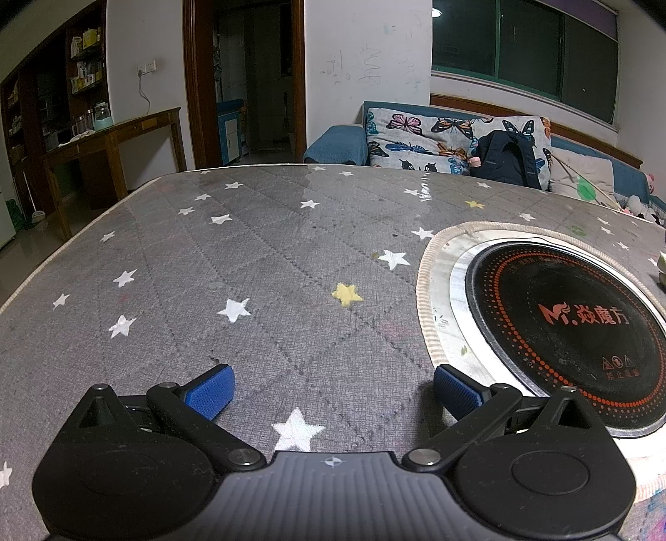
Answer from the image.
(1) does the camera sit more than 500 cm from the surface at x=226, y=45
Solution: No
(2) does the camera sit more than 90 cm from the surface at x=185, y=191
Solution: No
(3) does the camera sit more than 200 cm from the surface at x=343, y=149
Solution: No
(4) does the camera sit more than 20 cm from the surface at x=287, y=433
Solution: No
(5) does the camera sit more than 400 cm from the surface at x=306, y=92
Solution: No
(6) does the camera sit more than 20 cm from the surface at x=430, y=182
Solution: Yes
